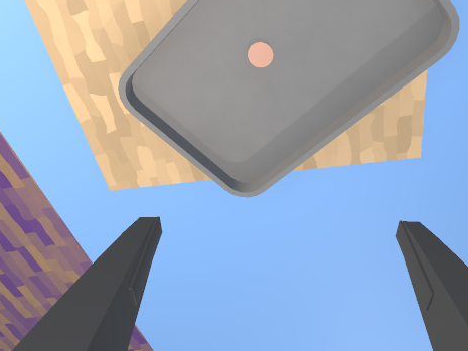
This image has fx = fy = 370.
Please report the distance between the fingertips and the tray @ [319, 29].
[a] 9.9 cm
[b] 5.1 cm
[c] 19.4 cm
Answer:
c
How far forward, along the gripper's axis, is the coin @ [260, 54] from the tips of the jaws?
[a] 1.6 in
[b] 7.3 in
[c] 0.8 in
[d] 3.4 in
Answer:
b
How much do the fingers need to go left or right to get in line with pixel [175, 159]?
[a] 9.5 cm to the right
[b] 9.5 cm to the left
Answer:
b
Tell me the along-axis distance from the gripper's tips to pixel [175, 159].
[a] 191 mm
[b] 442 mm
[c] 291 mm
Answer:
a
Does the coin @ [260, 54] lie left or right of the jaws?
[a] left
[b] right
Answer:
a
